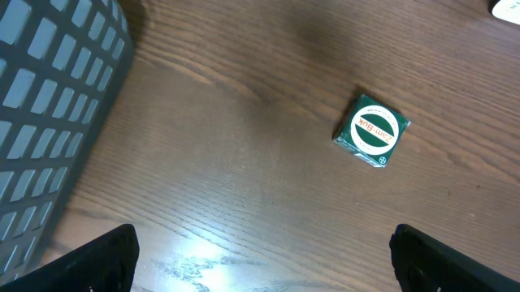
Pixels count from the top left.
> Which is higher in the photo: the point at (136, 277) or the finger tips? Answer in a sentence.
In the photo, the finger tips appear higher than the point at (136, 277).
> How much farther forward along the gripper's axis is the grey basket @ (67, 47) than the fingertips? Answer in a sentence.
It's 13.7 centimetres.
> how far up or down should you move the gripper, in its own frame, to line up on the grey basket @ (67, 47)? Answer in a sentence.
That's 5.3 centimetres up, gripper frame.
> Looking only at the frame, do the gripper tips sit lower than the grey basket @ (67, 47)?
Yes.
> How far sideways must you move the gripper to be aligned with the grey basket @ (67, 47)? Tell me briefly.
14.5 centimetres left or so.
